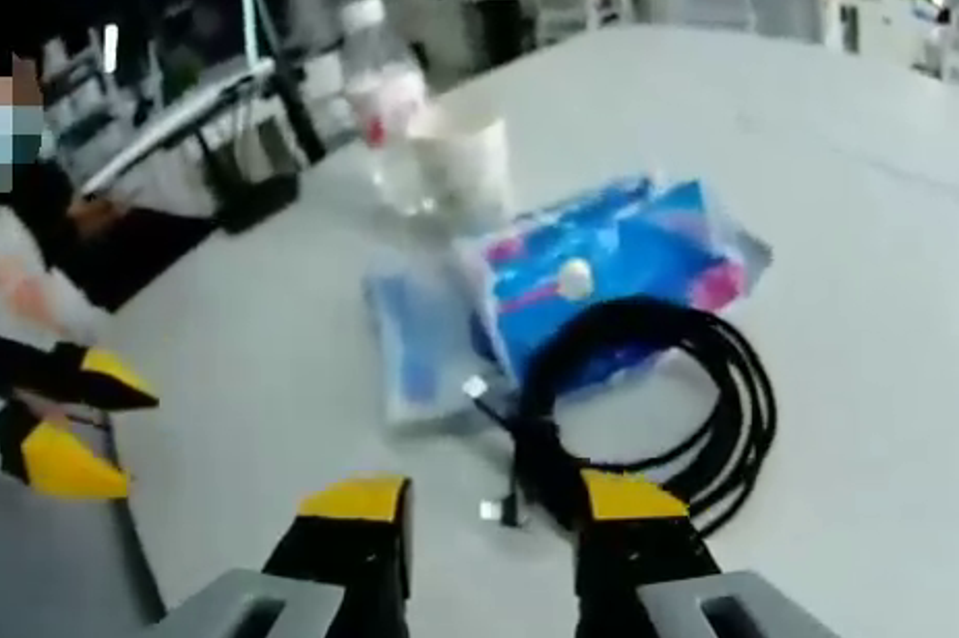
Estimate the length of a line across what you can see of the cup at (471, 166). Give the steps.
Actual size ≈ 5.7 cm
Endpoints: (420, 171), (509, 164)
Size in the image = sqrt((509 - 420)^2 + (171 - 164)^2) = 89 px
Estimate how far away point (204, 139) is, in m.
1.271
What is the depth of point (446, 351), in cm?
21.7
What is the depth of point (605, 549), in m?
0.070
